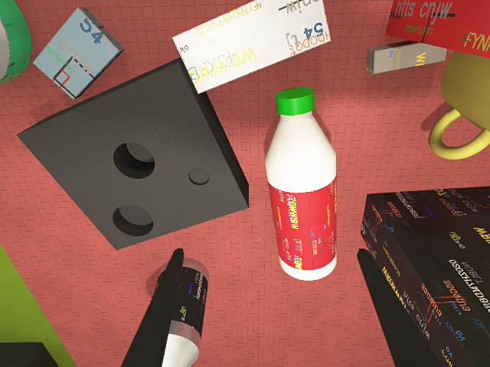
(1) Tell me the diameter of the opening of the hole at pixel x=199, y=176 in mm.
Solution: 19
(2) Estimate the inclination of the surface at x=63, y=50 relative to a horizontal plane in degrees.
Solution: 0
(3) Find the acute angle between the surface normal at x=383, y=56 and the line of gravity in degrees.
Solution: 0
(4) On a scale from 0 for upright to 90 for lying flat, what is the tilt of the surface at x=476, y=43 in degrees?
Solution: 0
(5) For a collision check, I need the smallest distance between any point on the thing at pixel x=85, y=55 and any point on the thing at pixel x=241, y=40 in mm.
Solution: 49
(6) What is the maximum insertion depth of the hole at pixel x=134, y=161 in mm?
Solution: 32
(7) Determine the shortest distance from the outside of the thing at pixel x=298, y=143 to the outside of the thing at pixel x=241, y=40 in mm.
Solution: 23
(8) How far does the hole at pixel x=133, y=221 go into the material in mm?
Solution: 17
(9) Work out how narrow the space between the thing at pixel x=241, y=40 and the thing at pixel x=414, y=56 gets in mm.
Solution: 39
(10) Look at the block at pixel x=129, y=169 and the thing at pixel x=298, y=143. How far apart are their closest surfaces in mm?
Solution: 21
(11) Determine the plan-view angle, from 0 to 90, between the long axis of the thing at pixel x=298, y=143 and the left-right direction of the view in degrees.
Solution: 80
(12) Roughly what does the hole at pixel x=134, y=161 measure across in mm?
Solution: 35
